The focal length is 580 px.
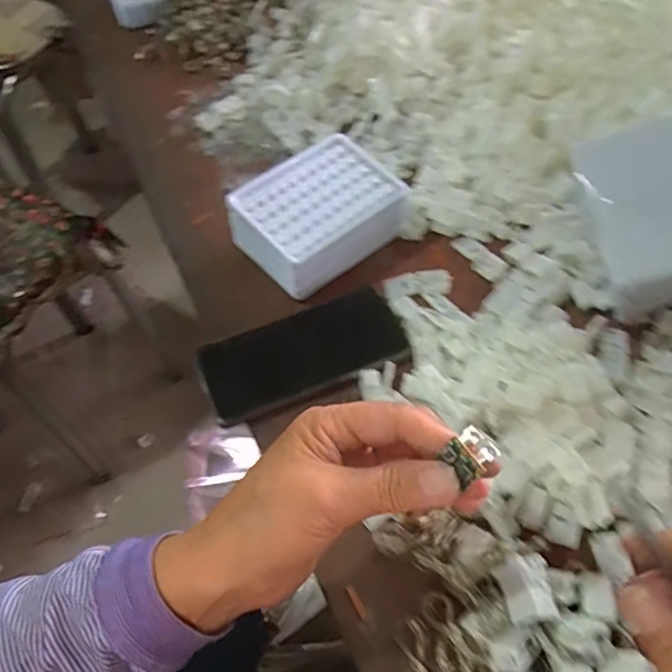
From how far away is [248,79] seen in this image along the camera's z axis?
2.294 feet

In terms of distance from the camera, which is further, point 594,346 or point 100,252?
point 100,252

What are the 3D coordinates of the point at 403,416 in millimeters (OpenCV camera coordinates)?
(32, 38, 269)

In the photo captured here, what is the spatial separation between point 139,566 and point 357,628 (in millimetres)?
153

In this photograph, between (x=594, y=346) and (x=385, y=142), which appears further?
(x=385, y=142)

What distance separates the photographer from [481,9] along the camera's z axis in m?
0.642

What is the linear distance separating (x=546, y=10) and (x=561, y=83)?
10.7 cm

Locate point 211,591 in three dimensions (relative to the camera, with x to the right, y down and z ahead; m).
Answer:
(-0.057, 0.116, 0.262)

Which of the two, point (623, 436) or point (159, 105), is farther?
point (159, 105)

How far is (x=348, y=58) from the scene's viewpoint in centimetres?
65.0

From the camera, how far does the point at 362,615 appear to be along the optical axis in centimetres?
36.1

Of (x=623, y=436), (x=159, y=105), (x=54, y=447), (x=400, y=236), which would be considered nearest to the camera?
(x=623, y=436)

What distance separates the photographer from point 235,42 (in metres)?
0.747

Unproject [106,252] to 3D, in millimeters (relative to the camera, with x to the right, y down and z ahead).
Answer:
(-382, -139, 959)

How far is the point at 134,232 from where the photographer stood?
5.574 feet

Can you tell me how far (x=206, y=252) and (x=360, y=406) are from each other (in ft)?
1.092

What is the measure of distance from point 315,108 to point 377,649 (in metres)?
0.538

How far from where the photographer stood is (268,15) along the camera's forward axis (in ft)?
2.458

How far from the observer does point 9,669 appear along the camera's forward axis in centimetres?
28.0

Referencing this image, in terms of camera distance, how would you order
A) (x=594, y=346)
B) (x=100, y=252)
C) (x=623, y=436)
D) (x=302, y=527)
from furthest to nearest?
1. (x=100, y=252)
2. (x=594, y=346)
3. (x=623, y=436)
4. (x=302, y=527)

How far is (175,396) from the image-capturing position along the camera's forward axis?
4.346ft

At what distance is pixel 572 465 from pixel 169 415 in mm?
1082

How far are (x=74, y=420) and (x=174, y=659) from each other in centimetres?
111.0
